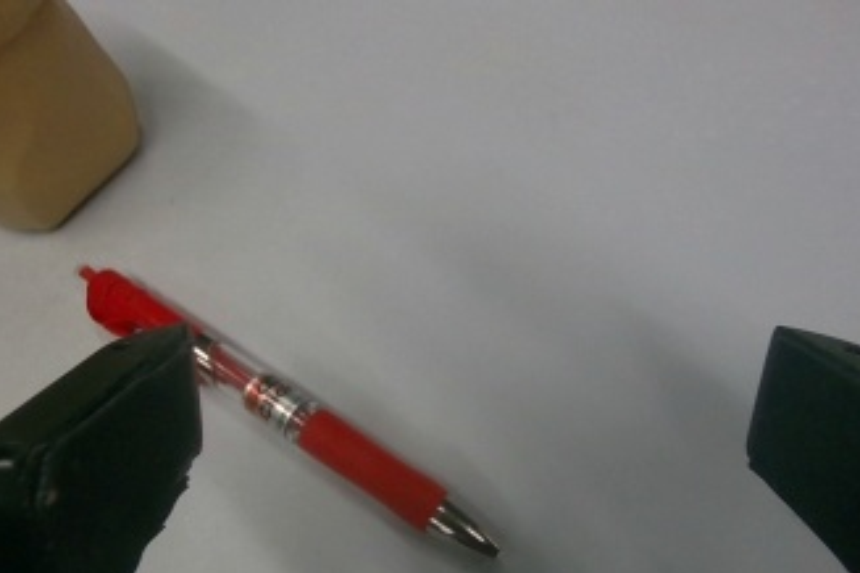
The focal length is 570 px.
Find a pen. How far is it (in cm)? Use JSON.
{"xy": [127, 308], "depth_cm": 16.5}
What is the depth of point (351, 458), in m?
0.137
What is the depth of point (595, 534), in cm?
13.3
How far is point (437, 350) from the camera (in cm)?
15.9
